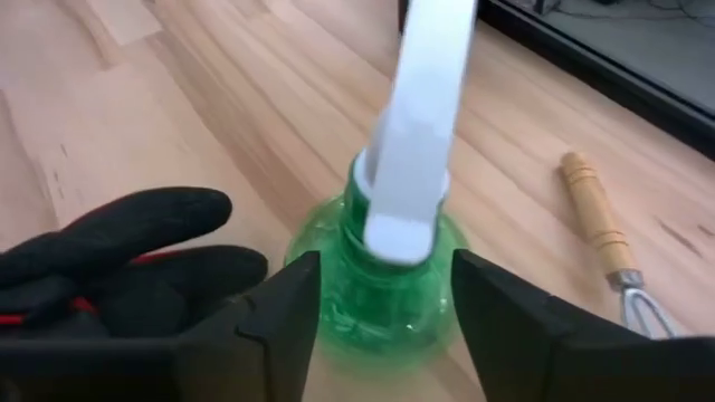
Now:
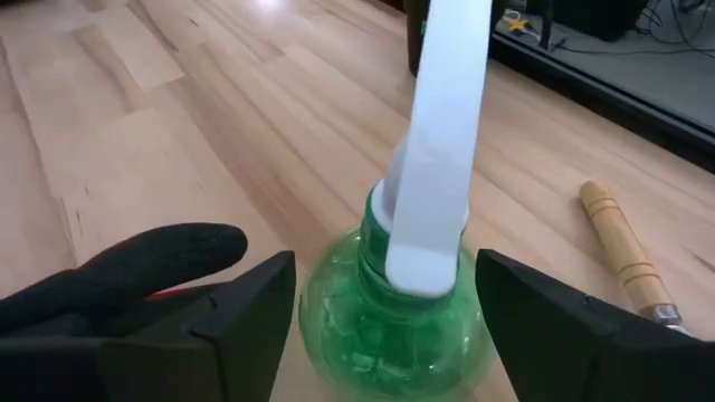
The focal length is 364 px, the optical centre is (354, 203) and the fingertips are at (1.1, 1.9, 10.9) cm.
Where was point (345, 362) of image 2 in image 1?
[328, 322]
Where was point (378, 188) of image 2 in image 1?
[360, 157]
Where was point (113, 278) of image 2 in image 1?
[98, 241]
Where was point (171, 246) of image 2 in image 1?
[156, 210]
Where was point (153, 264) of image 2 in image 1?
[139, 228]
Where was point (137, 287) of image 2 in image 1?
[123, 251]
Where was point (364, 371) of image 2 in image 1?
[345, 330]
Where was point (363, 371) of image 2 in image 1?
[344, 330]
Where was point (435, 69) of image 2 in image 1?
[421, 36]
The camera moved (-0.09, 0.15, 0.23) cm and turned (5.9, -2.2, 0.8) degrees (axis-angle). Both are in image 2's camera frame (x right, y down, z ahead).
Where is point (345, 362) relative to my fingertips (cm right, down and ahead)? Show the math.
Match in image 1: (328, 322)
Lens distortion: small
Without the rotation = (328, 322) rotated by (-5.9, 2.2, -0.8) degrees = (343, 365)
Shift in y = 365 - 362 = 3 px, too small to triangulate
Depth by eye ≈ 13.7 cm
Right of the camera = (x - centre x) * depth / focal length = (345 - 354) * 13.7 / 364 = -0.3 cm
Down from the camera = (y - centre y) * depth / focal length = (362 - 203) * 13.7 / 364 = 6.0 cm
From the fingertips = (right, down, depth) - fingertips = (-0.3, 6.0, 13.7) - (1.1, 1.9, 10.9) = (-1.4, 4.1, 2.8) cm
Between the fingers? no
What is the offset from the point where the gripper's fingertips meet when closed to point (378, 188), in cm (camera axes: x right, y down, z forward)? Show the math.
Match in image 1: (360, 157)
Lens distortion: small
Without the rotation = (360, 157) rotated by (-5.9, 2.2, -0.8) degrees = (374, 195)
Shift in y = 195 - 188 = 7 px, too small to triangulate
Depth by eye ≈ 10.4 cm
Right of the camera = (x - centre x) * depth / focal length = (378 - 354) * 10.4 / 364 = 0.7 cm
Down from the camera = (y - centre y) * depth / focal length = (188 - 203) * 10.4 / 364 = -0.4 cm
From the fingertips = (right, down, depth) - fingertips = (0.7, -0.4, 10.4) - (1.1, 1.9, 10.9) = (-0.4, -2.3, -0.5) cm
Between the fingers? no
